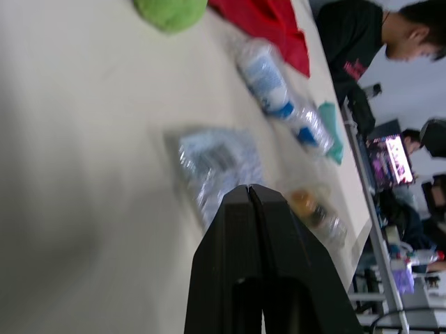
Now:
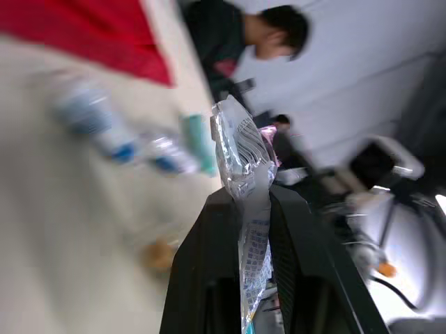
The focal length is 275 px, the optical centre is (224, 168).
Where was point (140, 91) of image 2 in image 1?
[286, 74]
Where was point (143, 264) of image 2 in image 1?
hidden
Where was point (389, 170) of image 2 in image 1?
out of view
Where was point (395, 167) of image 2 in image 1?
out of view
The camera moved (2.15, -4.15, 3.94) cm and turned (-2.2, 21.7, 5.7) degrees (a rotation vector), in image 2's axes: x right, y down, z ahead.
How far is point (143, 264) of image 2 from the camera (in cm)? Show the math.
Match in image 1: hidden, so can't triangulate
Depth by eye ≈ 17.1 cm
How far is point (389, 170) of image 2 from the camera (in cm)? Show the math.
Match in image 1: out of view, so can't triangulate
Depth by eye ≈ 23.7 cm
